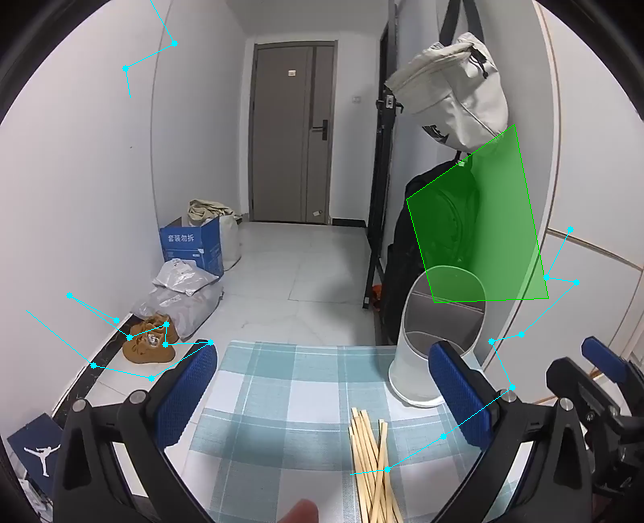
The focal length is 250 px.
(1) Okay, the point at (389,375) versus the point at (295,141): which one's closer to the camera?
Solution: The point at (389,375) is the nearer one.
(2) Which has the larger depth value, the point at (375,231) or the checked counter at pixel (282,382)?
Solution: The point at (375,231) is deeper.
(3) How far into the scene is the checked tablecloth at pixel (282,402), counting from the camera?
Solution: It's 309 millimetres away.
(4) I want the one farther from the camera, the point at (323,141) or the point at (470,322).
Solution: The point at (323,141) is deeper.
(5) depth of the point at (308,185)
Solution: The depth is 2334 millimetres.
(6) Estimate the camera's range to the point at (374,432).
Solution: 271 millimetres, roughly.
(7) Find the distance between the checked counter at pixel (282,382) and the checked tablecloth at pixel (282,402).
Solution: About 37 millimetres, straight-line.
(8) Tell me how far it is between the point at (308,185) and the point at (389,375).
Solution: My estimate is 2253 millimetres.
